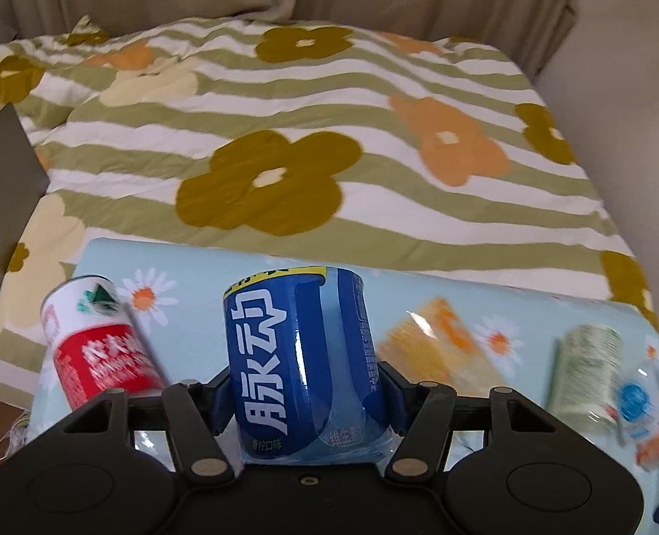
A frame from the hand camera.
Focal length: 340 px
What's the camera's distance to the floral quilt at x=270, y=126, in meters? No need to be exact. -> 0.61 meters
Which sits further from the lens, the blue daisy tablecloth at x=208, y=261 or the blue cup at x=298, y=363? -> the blue daisy tablecloth
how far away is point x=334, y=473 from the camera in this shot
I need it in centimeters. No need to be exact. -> 6 centimeters
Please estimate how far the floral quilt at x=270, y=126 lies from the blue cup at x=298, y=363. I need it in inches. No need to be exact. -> 23 inches
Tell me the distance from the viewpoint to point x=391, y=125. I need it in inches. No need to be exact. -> 23 inches
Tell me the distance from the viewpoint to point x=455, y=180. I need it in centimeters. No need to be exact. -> 61 centimeters
